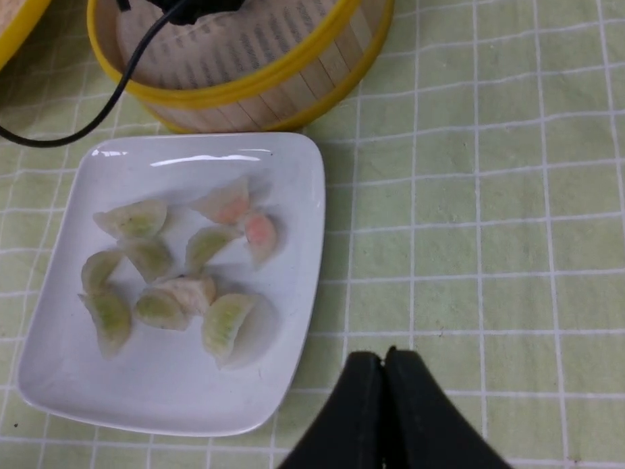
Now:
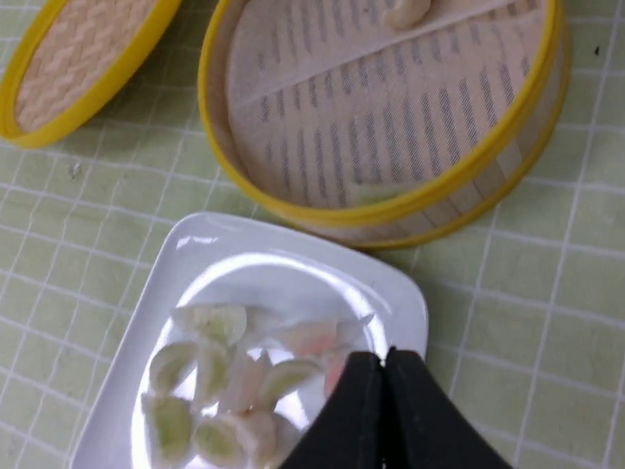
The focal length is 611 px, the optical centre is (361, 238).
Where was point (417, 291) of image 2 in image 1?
[310, 142]
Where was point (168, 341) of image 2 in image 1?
[94, 251]
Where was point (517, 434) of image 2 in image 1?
[409, 224]
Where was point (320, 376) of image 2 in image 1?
[242, 237]
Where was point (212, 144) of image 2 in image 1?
[114, 66]
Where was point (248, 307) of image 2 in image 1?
[166, 201]
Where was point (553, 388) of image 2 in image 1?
[430, 185]
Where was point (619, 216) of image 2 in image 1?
[450, 60]
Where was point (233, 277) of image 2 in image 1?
[149, 188]
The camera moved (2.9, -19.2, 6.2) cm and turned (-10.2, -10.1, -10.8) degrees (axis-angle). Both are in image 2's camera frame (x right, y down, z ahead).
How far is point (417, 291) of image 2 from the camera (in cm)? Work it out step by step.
Same point in image 1: (310, 142)
Lens distortion: small
Without the rotation = (310, 142) rotated by (10.2, 10.1, 10.8) degrees = (448, 28)
Disparity in y = 28 − 291 = -263 px
Pixels from centre = 28 − 238 = -210 px
Depth = (focal length × move down − pixels from centre × move ahead) / disparity = (611 × (-19.2) − (-210) × 6.2) / (-263) = (-11731.2 − (-1302)) / (-263) = -10429.2 / (-263) = 39.7 cm
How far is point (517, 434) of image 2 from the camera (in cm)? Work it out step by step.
Same point in image 1: (409, 224)
Lens distortion: small
Without the rotation = (409, 224) rotated by (10.2, 10.1, 10.8) degrees = (534, 132)
Disparity in y = 132 − 434 = -302 px
Pixels from centre = 132 − 238 = -106 px
Depth = (focal length × move down − pixels from centre × move ahead) / disparity = (611 × (-19.2) − (-106) × 6.2) / (-302) = (-11731.2 − (-657.2)) / (-302) = -11074 / (-302) = 36.7 cm
